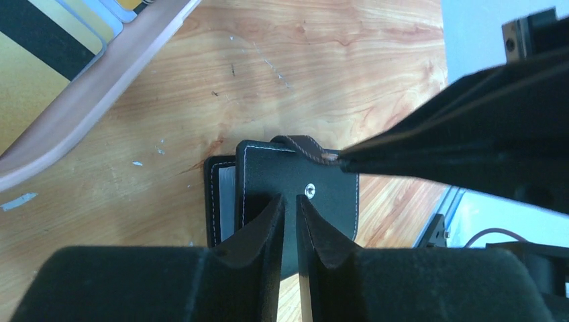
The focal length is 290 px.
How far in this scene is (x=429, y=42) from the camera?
427mm

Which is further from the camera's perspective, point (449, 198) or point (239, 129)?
point (449, 198)

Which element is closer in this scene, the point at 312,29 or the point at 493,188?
the point at 493,188

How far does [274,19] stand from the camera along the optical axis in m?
0.180

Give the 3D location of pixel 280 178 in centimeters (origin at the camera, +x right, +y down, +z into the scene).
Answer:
(-0.5, 0.7, 15.0)

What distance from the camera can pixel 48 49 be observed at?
0.090m

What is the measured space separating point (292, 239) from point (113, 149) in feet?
0.325

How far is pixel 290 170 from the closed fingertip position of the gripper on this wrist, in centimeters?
1.6

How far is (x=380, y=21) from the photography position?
0.980 feet

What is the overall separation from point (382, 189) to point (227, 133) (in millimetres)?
200

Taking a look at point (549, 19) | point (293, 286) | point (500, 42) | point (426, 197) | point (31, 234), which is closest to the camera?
point (31, 234)

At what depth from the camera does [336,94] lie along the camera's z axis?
233 millimetres

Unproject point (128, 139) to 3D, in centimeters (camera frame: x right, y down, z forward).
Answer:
(-6.5, -1.0, 11.6)

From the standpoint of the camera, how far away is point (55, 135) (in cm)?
7.6

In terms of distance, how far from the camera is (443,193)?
0.487 meters

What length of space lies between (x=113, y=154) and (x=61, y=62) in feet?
0.117

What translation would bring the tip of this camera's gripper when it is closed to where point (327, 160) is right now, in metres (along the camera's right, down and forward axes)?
(0.020, -0.020, -0.002)

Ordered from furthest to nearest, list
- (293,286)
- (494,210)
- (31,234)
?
(494,210) → (293,286) → (31,234)

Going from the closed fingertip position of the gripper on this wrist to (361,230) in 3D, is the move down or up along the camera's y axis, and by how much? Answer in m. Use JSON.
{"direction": "down", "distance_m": 0.043}

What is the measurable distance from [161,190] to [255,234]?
0.058 meters

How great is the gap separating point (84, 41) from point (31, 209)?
0.058 meters

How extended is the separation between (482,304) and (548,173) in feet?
0.264

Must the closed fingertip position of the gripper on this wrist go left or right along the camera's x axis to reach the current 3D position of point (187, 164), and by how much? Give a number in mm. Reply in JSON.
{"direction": "left", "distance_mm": 47}

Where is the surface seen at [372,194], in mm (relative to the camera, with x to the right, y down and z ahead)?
(80, 30, 280)

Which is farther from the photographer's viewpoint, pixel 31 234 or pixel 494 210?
pixel 494 210

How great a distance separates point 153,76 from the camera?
12.4cm

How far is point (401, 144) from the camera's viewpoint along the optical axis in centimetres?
12.0
